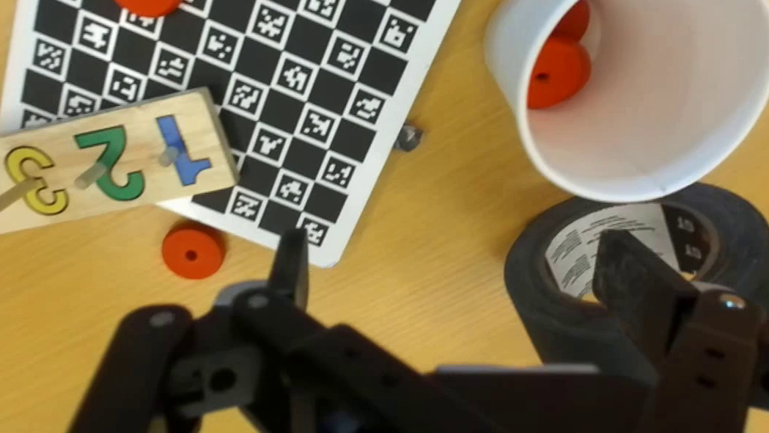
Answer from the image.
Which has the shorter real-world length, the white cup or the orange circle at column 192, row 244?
the orange circle
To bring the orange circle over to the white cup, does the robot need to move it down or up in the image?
up
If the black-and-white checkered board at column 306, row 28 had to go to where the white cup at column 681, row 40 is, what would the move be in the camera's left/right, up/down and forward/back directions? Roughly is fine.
16 cm to the right, 2 cm down, 4 cm back
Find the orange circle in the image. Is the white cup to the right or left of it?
right
